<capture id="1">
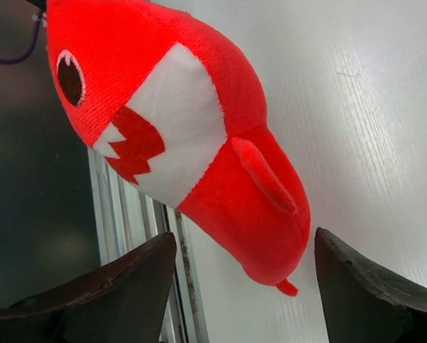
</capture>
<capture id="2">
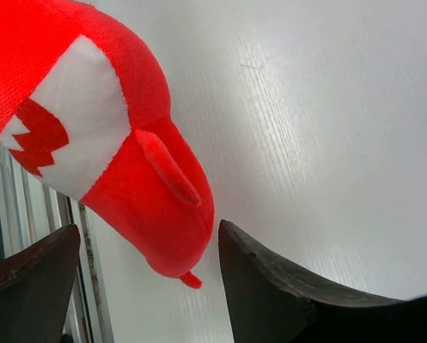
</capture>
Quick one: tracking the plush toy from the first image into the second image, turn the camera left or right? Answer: left
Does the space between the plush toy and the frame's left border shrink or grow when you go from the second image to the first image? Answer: grow
